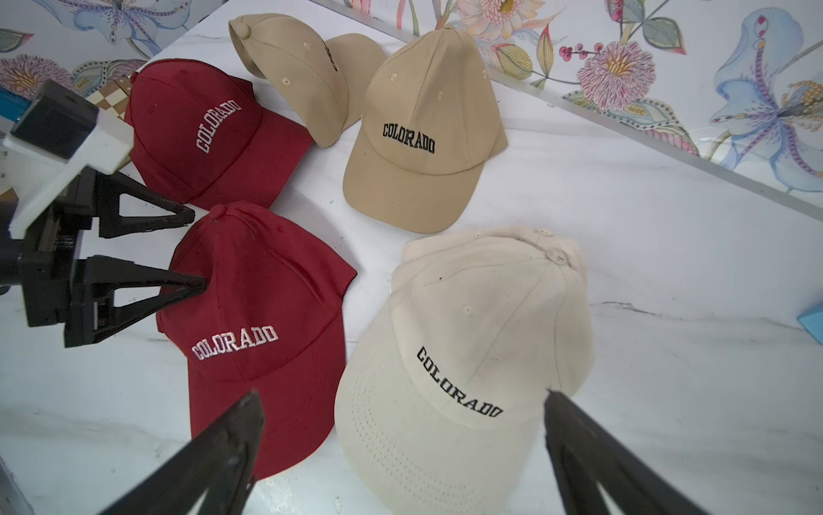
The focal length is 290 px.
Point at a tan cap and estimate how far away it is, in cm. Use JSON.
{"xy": [430, 136], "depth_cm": 33.9}
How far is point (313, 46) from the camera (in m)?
0.358
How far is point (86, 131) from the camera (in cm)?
17.0
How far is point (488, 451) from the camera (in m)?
0.243
